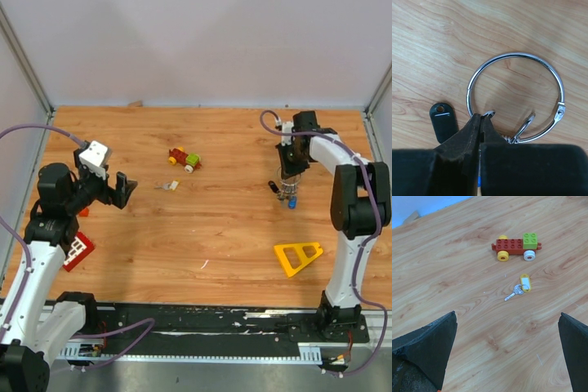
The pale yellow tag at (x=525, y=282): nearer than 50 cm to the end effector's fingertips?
Yes
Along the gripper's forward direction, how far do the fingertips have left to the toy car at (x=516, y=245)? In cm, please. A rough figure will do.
28 cm
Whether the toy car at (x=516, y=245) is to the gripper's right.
Yes
